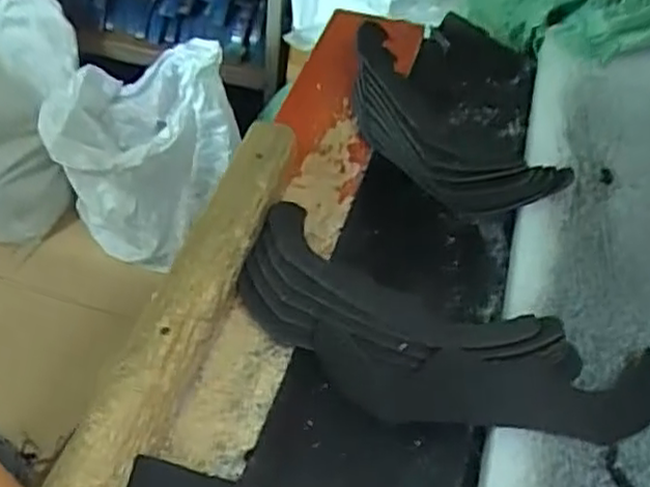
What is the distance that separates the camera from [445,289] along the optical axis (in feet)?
1.987

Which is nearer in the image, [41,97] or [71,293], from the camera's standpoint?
[41,97]

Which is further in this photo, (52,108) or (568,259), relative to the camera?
(52,108)

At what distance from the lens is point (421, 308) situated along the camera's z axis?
538 millimetres

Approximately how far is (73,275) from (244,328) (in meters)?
1.342

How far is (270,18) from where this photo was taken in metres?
1.586

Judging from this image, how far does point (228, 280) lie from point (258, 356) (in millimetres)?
61

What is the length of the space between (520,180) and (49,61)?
4.066 feet

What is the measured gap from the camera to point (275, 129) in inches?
24.82

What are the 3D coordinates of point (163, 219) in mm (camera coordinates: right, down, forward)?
(-387, -58, 1748)

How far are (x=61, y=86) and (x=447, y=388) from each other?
131.9 centimetres

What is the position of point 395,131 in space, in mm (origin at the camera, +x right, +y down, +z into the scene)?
(65, -104, 684)

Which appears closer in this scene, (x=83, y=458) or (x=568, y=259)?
(x=83, y=458)

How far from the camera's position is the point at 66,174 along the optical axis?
5.529 ft

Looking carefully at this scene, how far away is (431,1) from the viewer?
1.478 meters

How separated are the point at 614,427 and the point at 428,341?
12.8 centimetres

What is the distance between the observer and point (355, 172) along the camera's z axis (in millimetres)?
682

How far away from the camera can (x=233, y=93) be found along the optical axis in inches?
62.26

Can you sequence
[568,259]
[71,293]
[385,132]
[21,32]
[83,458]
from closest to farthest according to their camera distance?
[83,458] → [568,259] → [385,132] → [21,32] → [71,293]

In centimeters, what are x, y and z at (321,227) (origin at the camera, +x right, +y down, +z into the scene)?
(-0.3, -1.3, 61.6)

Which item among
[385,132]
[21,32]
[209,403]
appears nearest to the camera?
[209,403]

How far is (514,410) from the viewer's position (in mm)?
475

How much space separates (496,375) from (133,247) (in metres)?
1.446
